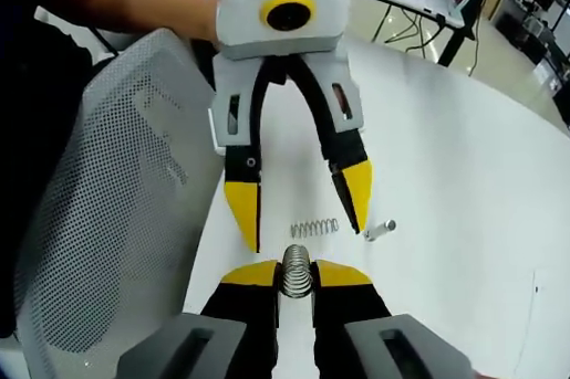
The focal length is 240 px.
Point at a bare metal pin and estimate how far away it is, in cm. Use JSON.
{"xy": [387, 225], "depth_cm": 20.3}
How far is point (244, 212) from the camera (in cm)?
14.1
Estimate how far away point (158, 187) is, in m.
0.22
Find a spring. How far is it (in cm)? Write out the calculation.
Location: (317, 228)
Opposite edges: (290, 231), (338, 225)
Span in the image = √((338 - 290)² + (231 - 225)²) = 48 px
Physical span ≈ 5.6 cm
Distance = focal length · physical span / span in the image = 240 · 5.6 / 48 = 28.0 cm
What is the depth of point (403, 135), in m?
0.32
